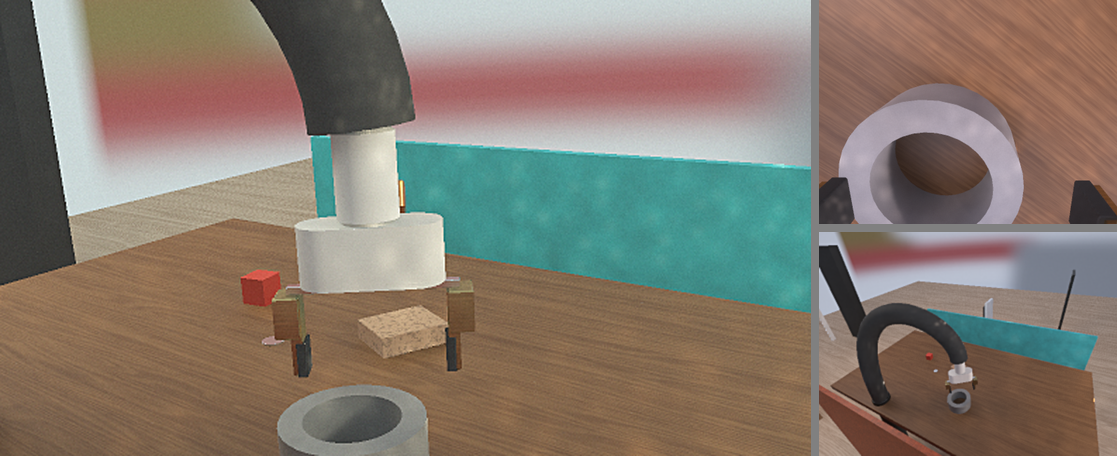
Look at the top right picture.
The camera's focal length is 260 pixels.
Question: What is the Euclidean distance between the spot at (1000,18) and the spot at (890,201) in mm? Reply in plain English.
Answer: About 144 millimeters.

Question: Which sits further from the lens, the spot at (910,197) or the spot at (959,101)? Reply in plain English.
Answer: The spot at (910,197) is deeper.

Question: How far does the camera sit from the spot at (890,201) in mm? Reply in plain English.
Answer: The camera is 177 millimeters from the spot at (890,201).

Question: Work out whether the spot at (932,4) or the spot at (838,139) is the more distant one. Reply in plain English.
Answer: The spot at (838,139) is deeper.

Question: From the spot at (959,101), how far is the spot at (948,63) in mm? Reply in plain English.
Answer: Just about 44 millimeters.

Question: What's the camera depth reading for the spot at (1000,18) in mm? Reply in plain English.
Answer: 171 millimeters or so.

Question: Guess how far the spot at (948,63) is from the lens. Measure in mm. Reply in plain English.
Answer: 181 millimeters from the camera.

